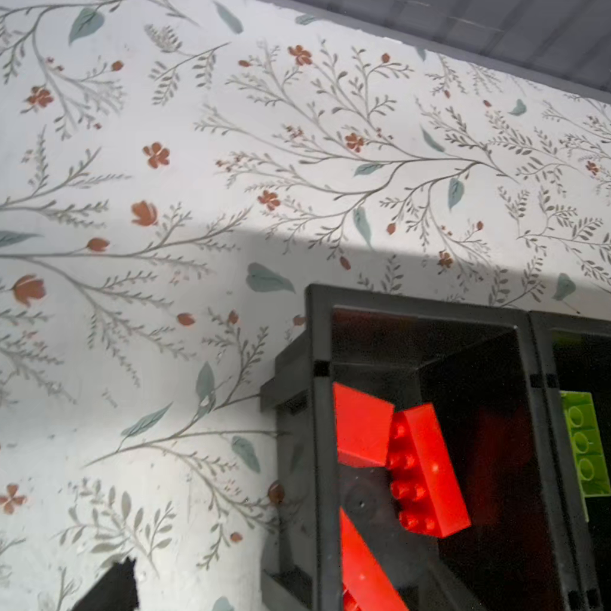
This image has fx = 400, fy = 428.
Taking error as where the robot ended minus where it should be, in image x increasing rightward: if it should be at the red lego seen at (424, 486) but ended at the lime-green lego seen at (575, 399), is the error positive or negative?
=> positive
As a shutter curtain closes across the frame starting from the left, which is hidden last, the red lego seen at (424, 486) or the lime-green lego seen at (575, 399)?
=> the lime-green lego
